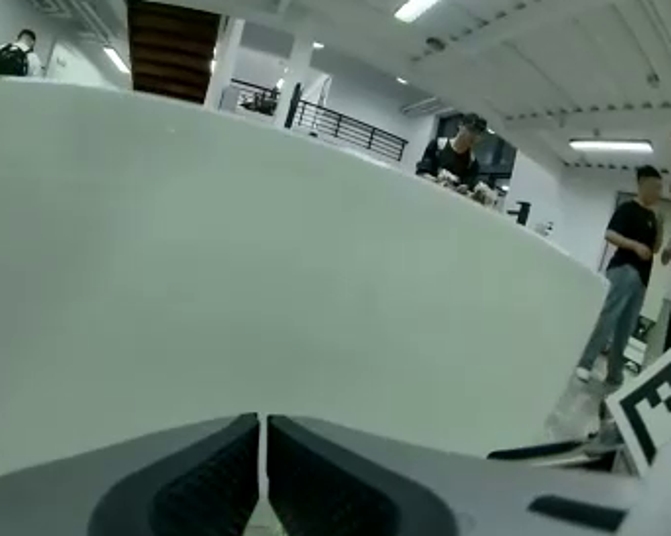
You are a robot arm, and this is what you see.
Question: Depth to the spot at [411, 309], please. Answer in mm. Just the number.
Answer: 351

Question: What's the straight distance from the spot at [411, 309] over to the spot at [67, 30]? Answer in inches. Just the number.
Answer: 244.5

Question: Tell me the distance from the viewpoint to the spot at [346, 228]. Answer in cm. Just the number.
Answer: 29.3

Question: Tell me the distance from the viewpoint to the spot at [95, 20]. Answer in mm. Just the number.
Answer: 2580

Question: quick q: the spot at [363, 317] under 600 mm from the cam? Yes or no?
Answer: Yes

